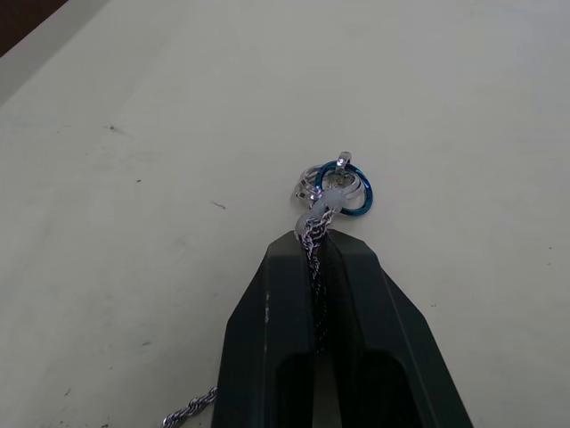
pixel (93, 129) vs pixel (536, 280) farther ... Pixel (93, 129).
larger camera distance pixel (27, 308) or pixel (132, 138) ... Pixel (132, 138).
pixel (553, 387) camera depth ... 0.08 m.
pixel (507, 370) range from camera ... 0.08 m.
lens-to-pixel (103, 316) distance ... 0.09 m.
